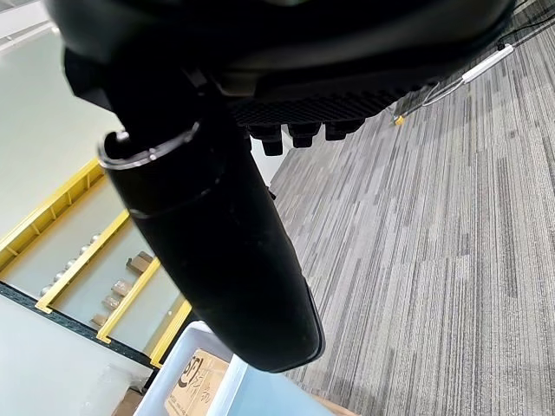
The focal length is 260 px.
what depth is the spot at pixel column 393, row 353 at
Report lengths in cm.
I'd say 71.0 cm.
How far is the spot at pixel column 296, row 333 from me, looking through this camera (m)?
Roughly 0.076 m from the viewpoint.
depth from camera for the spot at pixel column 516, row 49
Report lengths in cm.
It's 109.4 cm away.
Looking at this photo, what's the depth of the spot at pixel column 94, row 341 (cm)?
It's about 180.4 cm away.
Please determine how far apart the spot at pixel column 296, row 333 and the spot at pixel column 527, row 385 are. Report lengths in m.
Best guess: 0.657 m.
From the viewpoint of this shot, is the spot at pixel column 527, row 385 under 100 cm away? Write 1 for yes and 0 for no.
1
